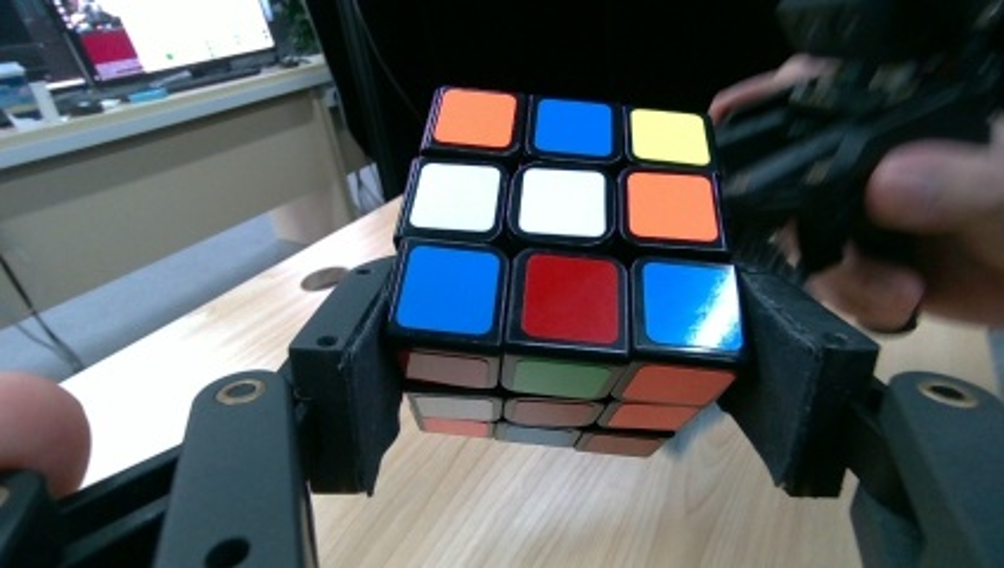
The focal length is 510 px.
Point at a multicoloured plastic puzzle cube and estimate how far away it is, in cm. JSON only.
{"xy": [567, 325], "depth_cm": 8.4}
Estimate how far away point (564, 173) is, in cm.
9.9
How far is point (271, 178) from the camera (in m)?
1.68
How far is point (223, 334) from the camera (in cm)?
44.3
